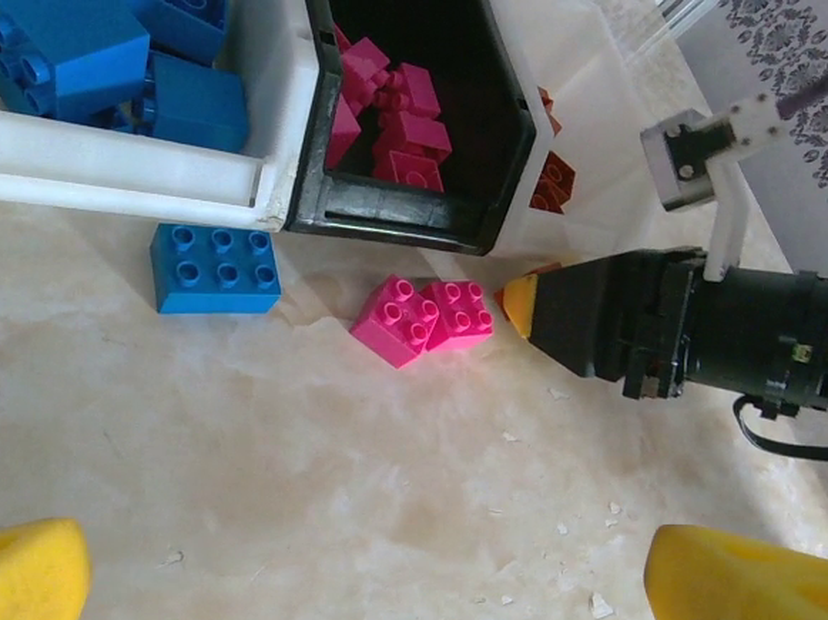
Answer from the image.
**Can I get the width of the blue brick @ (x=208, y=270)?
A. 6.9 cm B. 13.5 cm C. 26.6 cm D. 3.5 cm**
D

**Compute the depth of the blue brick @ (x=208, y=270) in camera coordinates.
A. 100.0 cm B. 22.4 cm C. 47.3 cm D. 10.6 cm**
B

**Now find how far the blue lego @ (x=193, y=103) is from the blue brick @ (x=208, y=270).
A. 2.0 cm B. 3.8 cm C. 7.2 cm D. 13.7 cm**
C

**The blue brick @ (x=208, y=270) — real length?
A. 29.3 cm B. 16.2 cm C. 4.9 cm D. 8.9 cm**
C

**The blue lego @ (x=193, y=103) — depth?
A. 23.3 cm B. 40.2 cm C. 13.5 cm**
A

